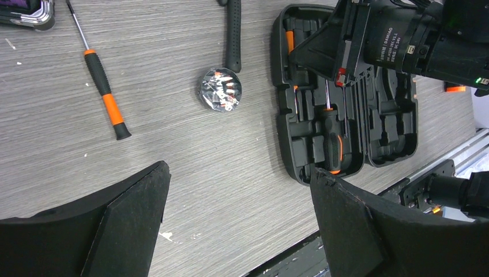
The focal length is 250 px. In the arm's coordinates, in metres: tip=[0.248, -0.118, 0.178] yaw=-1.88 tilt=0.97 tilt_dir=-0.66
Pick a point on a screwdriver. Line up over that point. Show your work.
Screwdriver: at (96, 68)
Spot straight below the gripper: (179, 155)
Gap right in the image ≈ -0.086 m
Gap up in the image ≈ 0.090 m
Image right, in the arm's axes = (cos(yaw), sin(yaw)) = (cos(-1.88), sin(-1.88)) = (-0.304, -0.953)
Image up, in the arm's axes = (-sin(yaw), cos(yaw)) = (0.953, -0.304)
Move = gap right · image right + gap up · image up = -0.086 · (-0.304, -0.953) + 0.090 · (0.953, -0.304) = (0.112, 0.055) m
New position = tip + move = (0.248, -0.118) + (0.112, 0.055) = (0.360, -0.063) m
Distance to move = √(0.112² + 0.055²) = 0.125 m
Lined up before the move (within 0.02 m)? 0.125 ≥ 0.02, so no
